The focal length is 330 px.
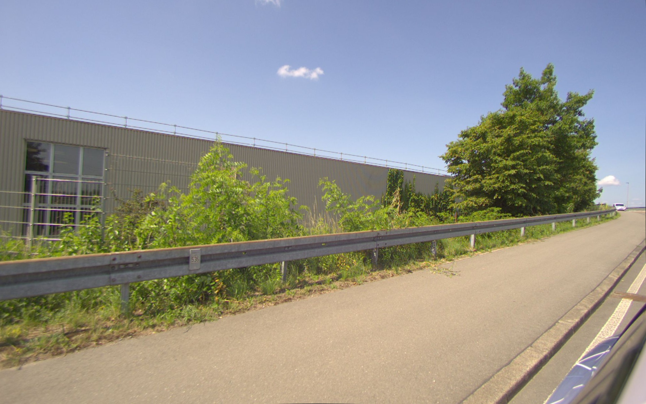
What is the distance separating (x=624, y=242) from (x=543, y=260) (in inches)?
247

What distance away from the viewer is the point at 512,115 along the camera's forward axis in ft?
59.9

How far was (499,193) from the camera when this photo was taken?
57.0 ft

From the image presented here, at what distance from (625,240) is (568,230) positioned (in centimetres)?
249

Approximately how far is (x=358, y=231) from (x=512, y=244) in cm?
646

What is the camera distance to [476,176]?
18.5m

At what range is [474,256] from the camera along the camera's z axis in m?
7.58

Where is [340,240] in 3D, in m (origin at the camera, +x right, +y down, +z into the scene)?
(0.35, 0.64, 5.29)

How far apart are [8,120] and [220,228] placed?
865 inches

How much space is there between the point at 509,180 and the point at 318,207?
17.3 meters

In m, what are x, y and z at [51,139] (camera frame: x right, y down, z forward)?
(-16.10, -3.42, 20.11)

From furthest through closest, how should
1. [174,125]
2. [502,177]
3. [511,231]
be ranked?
1. [174,125]
2. [502,177]
3. [511,231]

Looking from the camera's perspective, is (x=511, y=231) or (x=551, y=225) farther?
(x=551, y=225)

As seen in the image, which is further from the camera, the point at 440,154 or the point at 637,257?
the point at 440,154

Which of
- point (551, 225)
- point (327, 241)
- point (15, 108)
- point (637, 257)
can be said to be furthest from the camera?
point (15, 108)

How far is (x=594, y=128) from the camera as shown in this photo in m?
23.1

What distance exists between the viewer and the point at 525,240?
1045cm

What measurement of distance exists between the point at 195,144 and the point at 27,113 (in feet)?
31.4

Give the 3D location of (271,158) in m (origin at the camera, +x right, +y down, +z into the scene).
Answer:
(-3.99, -3.26, 28.33)

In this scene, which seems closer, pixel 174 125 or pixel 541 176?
pixel 541 176

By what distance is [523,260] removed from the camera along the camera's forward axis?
7424 millimetres

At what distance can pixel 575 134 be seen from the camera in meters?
23.4

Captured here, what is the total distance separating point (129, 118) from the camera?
22.6 meters
